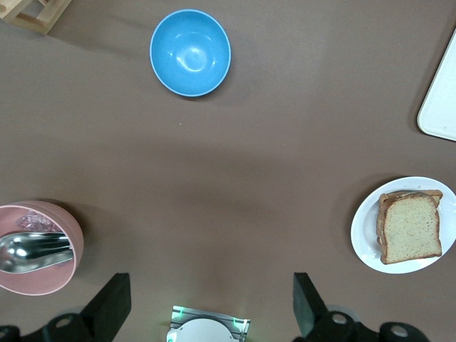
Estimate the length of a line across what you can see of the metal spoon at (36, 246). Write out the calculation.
Real span ≈ 7.8 cm
Endpoints: (36, 232), (36, 269)
Span in the image = 269 - 232 = 37 px
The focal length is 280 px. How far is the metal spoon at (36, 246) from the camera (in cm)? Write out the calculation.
Depth = focal length × real span / span in the image = 280 × 7.8 / 37 = 59.0 cm
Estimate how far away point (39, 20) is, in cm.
47.9
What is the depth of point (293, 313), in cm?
67.4
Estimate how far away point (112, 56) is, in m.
0.51
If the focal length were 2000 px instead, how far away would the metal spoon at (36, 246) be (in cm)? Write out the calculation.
Depth = focal length × real span / span in the image = 2000 × 7.8 / 37 = 421.6 cm
